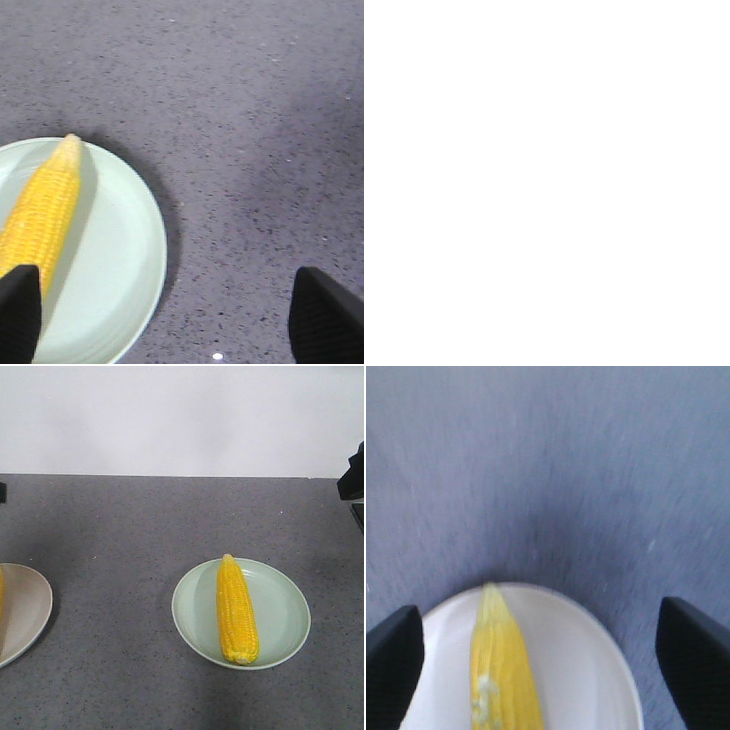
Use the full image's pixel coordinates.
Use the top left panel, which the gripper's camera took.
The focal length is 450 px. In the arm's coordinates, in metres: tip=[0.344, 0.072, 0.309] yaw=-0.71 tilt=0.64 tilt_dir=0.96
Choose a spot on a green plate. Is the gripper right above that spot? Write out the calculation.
Green plate: pixel (124, 254)
Where the gripper would land: (183, 306)
Gap right in the image ~ -0.047 m
Gap up in the image ~ 0.038 m
Image right, in the arm's axes = (cos(yaw), sin(yaw)) = (cos(-0.71), sin(-0.71)) = (0.758, -0.652)
Image up, in the arm's axes = (-sin(yaw), cos(yaw)) = (0.652, 0.758)
Move = gap right * image right + gap up * image up = -0.047 * (0.758, -0.652) + 0.038 * (0.652, 0.758) = (-0.011, 0.059) m
Target = tip + move = (0.344, 0.072) + (-0.011, 0.059) = (0.333, 0.131) m
Length of the move = sqrt((-0.011)**2 + 0.059**2) = 0.060 m
Lined up (within 0.02 m)? 0.060 >= 0.02, so no
